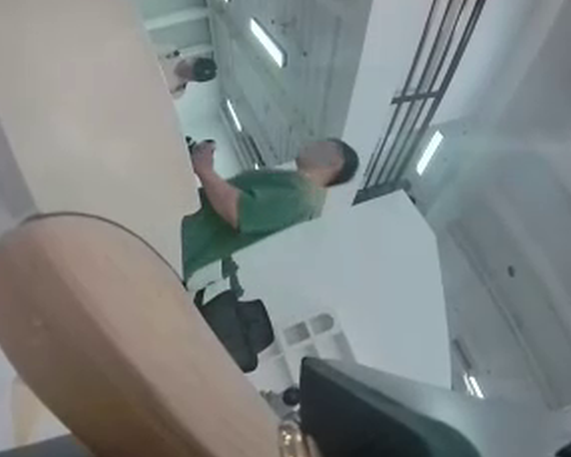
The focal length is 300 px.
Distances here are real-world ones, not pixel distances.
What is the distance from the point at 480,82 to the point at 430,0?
1859mm

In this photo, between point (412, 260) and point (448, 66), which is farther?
point (412, 260)

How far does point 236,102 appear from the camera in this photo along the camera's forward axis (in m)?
5.834

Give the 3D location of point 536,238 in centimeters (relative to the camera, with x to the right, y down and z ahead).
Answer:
(400.4, 17.5, 407.9)

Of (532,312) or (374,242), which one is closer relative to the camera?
(374,242)

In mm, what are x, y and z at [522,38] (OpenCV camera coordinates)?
(2921, -2287, 2792)

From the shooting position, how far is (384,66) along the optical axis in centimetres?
220.9

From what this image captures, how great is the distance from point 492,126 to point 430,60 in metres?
2.122

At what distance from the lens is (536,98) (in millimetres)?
3096

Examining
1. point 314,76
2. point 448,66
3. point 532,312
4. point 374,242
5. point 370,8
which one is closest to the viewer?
point 370,8

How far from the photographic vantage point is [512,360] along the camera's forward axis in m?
4.805

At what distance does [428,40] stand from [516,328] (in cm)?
535.3

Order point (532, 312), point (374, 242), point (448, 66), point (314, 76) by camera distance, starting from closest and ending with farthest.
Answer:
point (448, 66)
point (314, 76)
point (374, 242)
point (532, 312)

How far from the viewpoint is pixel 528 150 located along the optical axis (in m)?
3.585

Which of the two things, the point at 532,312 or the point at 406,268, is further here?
the point at 532,312

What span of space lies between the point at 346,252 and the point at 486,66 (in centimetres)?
288.4

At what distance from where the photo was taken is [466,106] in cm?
364.4

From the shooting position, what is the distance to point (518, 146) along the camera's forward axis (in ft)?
12.126

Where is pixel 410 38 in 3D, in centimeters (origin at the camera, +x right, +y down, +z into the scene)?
(98.9, -147.4, 203.6)

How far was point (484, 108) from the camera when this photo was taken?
3.840m

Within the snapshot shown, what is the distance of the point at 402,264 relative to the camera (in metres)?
3.572

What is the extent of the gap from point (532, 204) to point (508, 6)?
290.2cm

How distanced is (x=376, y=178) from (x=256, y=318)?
302.4cm
